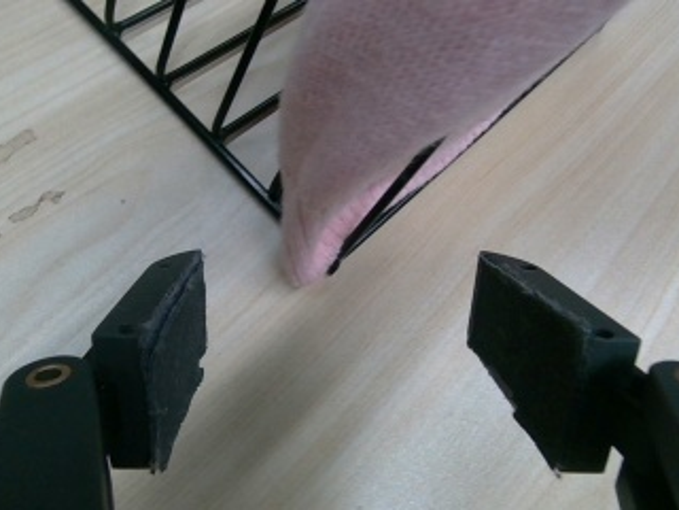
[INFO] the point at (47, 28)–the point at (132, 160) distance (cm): 7.1
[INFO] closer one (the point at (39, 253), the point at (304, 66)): point at (304, 66)
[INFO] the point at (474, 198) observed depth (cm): 18.7
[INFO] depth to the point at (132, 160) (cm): 16.1
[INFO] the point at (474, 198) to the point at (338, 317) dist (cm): 7.5
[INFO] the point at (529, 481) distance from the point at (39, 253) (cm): 17.5
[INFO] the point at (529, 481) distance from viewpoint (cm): 15.3
